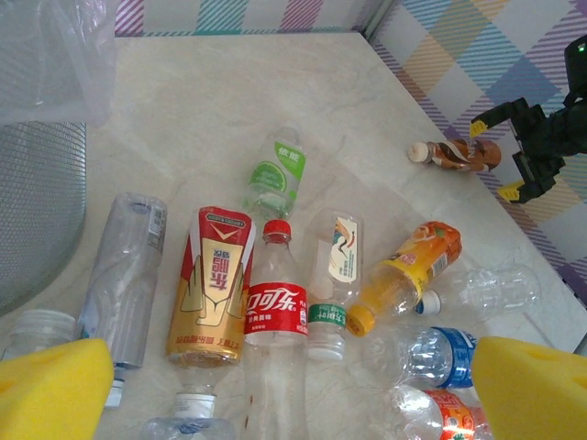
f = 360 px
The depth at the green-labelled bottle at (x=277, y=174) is 40.9 centimeters.
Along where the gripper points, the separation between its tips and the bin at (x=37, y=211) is 14.2 centimeters.
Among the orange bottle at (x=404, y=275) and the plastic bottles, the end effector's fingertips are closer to the plastic bottles.
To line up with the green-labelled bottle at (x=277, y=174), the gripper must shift left.
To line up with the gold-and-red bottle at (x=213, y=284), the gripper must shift left.
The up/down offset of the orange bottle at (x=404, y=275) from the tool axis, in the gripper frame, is 15.9 centimeters down.
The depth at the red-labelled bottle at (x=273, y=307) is 32.4 centimeters.
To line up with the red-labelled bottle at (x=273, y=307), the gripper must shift left.
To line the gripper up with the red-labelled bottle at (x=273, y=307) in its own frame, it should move 1.3 centimeters to the left and 14.0 centimeters down.
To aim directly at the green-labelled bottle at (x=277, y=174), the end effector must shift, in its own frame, down.
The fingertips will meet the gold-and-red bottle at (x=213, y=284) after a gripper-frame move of 6.4 centimeters to the left, 11.2 centimeters down and 18.5 centimeters forward.
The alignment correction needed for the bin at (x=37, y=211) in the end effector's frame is 16.2 centimeters to the left and 2.3 centimeters down.
